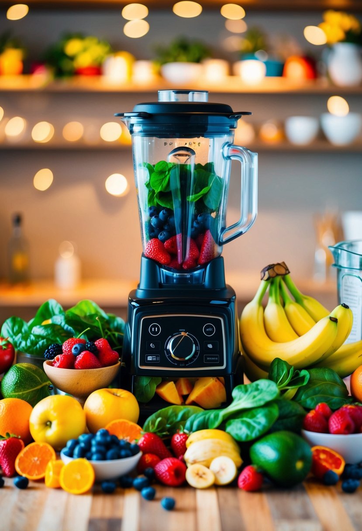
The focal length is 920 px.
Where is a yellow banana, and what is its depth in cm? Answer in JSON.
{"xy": [283, 350], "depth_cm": 132.9}
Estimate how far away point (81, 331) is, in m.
1.329
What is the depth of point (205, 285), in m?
1.298
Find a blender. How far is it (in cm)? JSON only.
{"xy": [184, 252], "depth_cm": 132.1}
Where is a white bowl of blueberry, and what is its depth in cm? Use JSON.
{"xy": [103, 453], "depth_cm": 110.6}
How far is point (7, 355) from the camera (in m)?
1.327
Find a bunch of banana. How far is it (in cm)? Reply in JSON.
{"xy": [294, 329], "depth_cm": 141.5}
